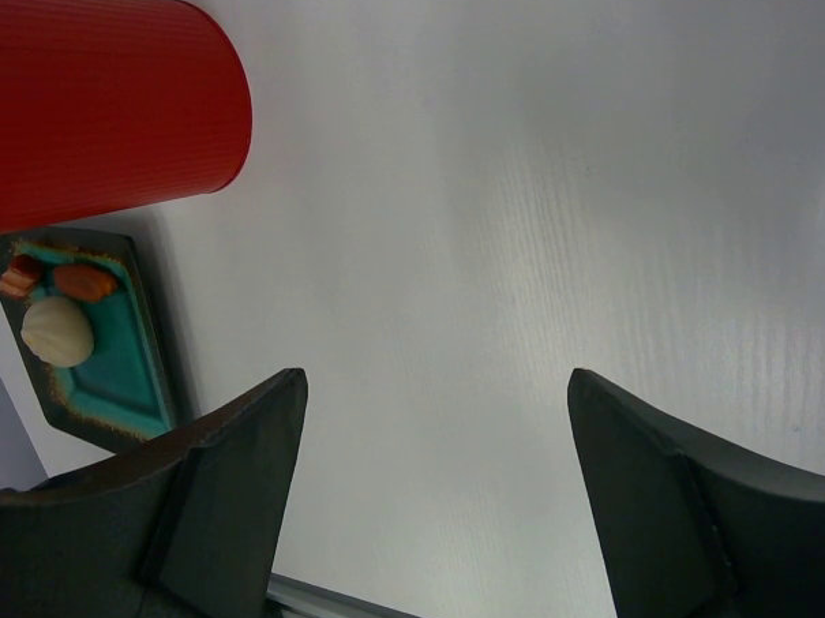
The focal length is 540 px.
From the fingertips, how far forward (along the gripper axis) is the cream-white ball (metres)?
approx. 0.180 m

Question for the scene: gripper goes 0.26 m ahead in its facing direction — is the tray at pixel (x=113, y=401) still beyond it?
no

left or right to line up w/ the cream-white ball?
left

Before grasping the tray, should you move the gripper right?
no

